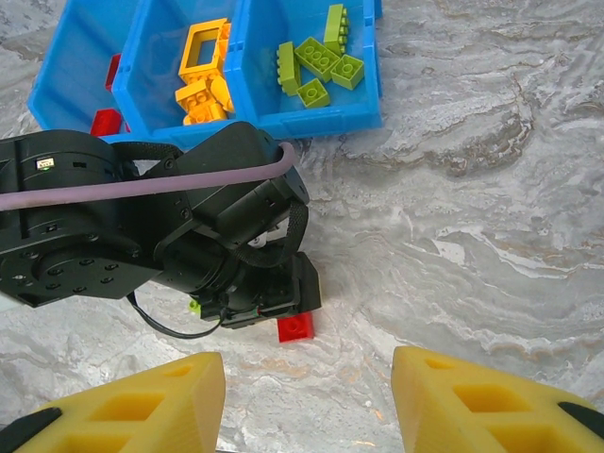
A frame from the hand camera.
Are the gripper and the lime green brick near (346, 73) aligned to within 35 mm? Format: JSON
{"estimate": false}
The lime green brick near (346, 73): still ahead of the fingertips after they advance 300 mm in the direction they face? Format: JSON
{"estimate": true}
